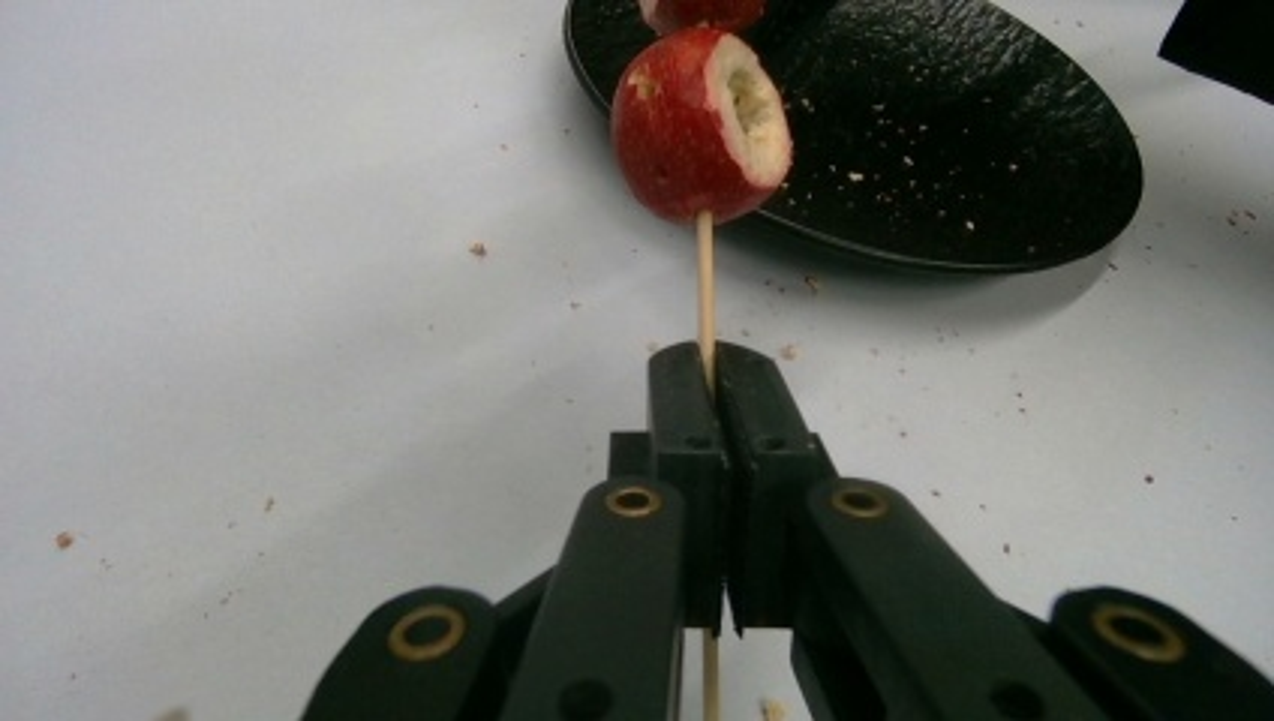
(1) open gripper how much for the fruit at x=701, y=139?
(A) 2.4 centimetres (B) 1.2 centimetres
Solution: (A) 2.4 centimetres
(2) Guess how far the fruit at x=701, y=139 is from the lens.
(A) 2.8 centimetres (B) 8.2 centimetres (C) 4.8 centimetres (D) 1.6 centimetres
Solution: (B) 8.2 centimetres
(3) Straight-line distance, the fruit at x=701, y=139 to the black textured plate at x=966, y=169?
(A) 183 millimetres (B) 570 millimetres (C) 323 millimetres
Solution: (A) 183 millimetres
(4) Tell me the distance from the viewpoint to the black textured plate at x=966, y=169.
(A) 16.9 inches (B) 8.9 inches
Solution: (B) 8.9 inches
